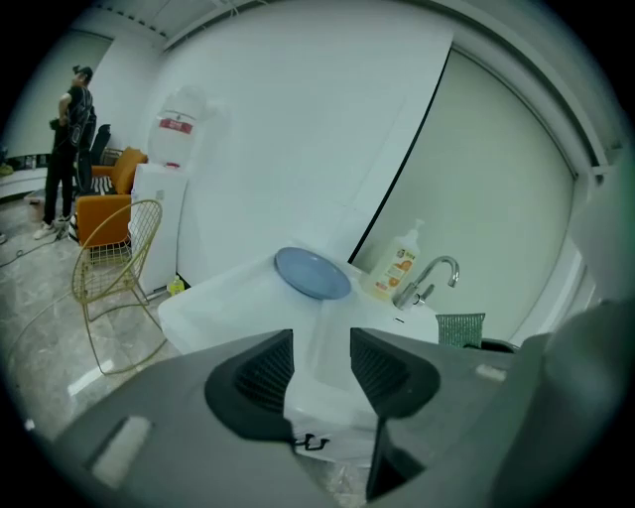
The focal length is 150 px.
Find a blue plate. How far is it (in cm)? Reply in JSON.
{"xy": [312, 272], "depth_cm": 48.3}
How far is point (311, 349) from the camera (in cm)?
23.7
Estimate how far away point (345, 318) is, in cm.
35.6
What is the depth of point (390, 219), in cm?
64.4
